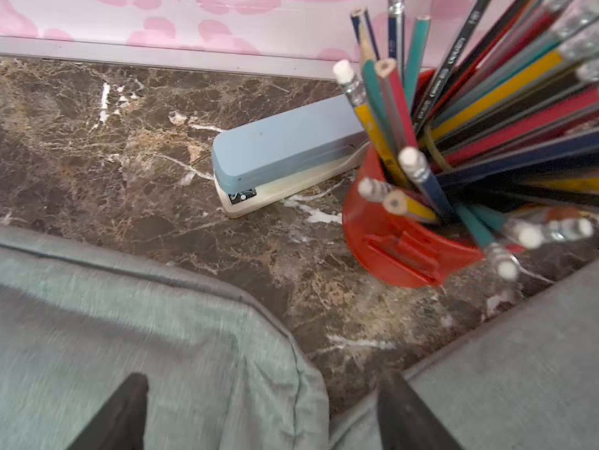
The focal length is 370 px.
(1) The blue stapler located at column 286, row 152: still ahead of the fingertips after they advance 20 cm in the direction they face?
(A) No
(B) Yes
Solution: (A) No
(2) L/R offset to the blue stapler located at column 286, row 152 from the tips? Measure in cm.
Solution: right 1.5 cm
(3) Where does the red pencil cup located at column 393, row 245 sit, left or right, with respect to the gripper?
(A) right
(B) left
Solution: (A) right
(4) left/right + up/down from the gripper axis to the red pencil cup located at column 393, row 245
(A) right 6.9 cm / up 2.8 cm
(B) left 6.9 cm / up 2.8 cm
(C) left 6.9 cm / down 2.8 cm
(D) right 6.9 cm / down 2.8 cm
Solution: (D) right 6.9 cm / down 2.8 cm
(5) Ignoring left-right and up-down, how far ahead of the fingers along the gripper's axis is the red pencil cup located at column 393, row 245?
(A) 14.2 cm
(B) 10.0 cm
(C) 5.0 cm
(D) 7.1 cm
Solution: (B) 10.0 cm
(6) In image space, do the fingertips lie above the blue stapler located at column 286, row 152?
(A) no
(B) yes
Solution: (A) no
